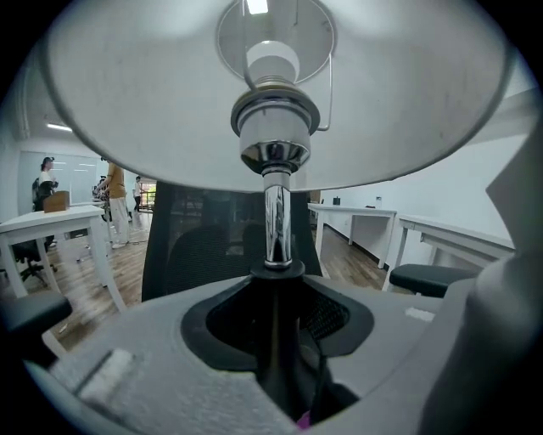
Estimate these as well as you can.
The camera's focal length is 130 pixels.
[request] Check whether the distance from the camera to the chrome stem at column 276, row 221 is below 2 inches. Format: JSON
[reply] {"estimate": false}
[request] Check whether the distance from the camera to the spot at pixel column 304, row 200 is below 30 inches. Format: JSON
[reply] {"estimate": true}
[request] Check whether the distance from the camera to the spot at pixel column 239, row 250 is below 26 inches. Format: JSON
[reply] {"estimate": true}
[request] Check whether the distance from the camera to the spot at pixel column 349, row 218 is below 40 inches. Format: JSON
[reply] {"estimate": false}
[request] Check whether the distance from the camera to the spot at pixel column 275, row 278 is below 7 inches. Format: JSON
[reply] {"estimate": true}
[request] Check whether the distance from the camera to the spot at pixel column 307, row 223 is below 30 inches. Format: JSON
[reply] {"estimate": true}
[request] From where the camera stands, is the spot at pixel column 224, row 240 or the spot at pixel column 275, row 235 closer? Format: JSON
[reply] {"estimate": "spot at pixel column 275, row 235"}
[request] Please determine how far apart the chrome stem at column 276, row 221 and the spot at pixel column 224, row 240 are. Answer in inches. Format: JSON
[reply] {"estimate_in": 9.3}
